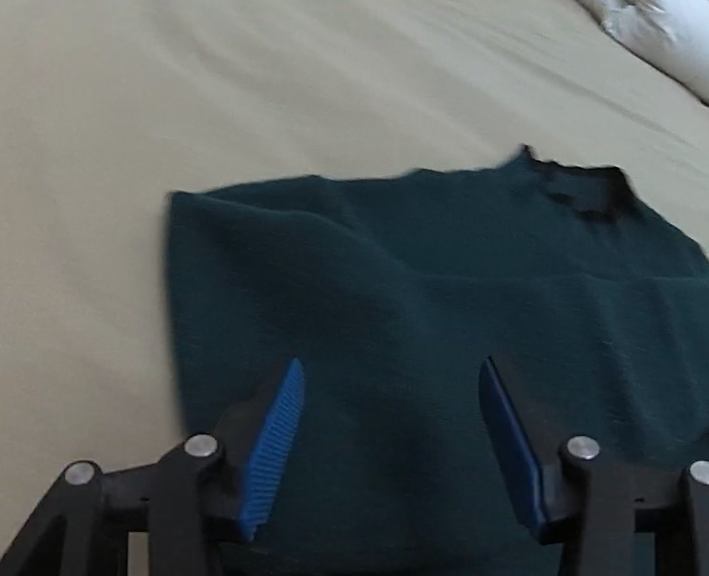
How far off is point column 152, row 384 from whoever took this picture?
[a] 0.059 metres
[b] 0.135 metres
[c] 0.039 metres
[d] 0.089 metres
b
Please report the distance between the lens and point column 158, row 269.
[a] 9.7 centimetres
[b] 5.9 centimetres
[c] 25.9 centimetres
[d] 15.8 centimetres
d
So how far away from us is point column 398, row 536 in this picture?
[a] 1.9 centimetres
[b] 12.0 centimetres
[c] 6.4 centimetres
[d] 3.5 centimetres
b
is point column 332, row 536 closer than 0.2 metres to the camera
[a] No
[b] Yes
b
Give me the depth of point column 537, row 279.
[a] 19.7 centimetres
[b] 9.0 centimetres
a
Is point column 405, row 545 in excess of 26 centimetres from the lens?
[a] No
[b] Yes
a
